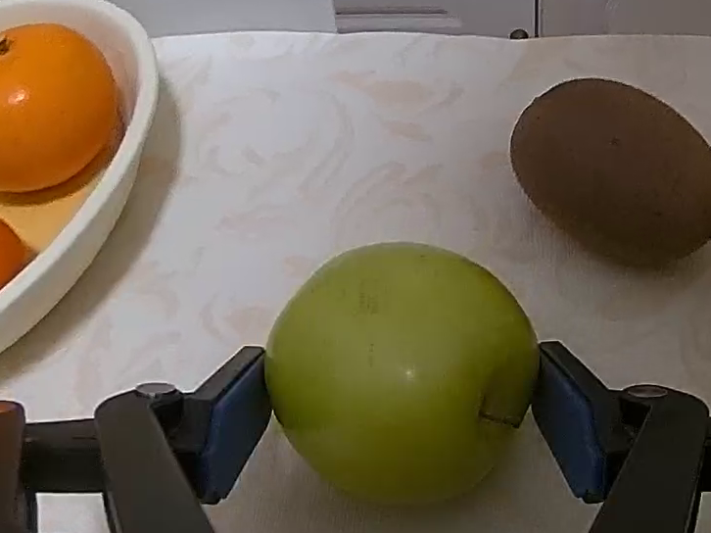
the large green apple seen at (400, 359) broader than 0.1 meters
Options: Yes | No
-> No
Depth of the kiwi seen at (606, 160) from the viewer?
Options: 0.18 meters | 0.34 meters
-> 0.18 meters
